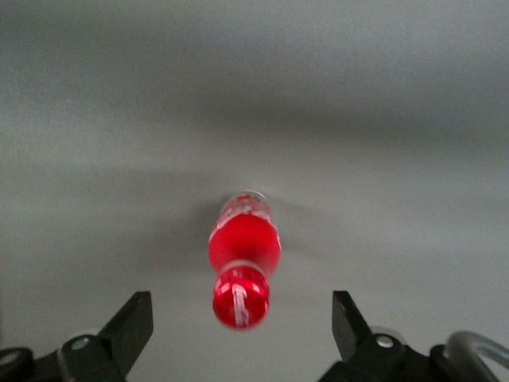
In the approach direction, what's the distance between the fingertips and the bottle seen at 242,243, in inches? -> 1.1 inches
